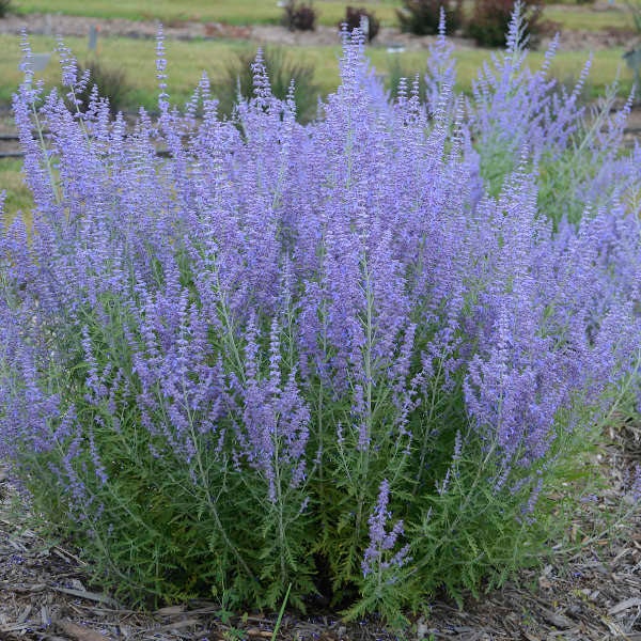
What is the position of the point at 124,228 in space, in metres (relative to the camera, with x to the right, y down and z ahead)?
(-0.84, -0.40, 3.55)

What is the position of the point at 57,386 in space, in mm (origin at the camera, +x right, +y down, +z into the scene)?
(-1038, 259, 3273)

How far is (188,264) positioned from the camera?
147 inches

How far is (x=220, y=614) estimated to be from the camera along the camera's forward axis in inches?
124

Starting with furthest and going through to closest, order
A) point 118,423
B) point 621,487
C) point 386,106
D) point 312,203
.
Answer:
point 386,106
point 621,487
point 312,203
point 118,423

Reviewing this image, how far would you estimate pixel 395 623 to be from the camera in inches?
116

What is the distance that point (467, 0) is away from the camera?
29.8 meters

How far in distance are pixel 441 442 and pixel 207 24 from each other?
2318cm

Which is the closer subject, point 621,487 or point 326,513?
point 326,513

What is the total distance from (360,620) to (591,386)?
4.23ft

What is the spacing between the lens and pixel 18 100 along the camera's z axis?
3537mm

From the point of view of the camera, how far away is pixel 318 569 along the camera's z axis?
3.48 meters

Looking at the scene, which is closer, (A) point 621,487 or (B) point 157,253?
(B) point 157,253

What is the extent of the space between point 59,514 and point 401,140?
2260mm

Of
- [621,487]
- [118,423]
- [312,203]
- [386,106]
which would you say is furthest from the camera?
[386,106]

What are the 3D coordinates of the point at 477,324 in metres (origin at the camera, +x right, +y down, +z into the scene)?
(0.63, 0.02, 3.35)

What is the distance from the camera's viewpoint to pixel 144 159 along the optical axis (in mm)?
3645

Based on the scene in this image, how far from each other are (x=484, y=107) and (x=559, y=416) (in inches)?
149

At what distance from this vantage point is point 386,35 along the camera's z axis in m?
24.2

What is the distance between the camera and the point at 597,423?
3871 millimetres

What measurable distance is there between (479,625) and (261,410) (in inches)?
55.5

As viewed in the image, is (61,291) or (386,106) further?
(386,106)

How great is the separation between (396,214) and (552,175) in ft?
13.6
